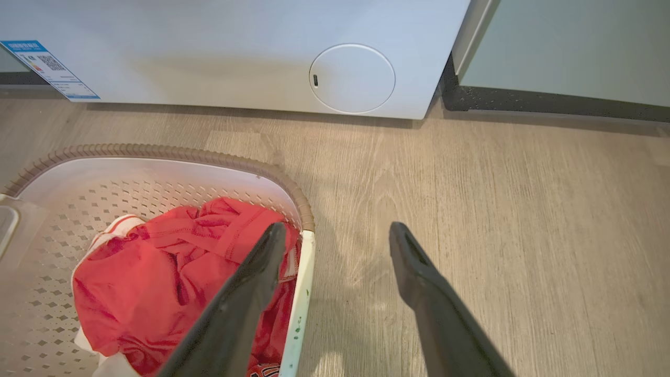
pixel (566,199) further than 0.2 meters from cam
yes

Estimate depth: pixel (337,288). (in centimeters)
32.7 centimeters

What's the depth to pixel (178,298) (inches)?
10.3 inches

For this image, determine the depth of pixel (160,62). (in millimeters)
338 millimeters

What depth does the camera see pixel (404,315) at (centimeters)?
31.1 centimeters

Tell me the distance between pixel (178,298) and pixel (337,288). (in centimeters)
17.8 centimeters

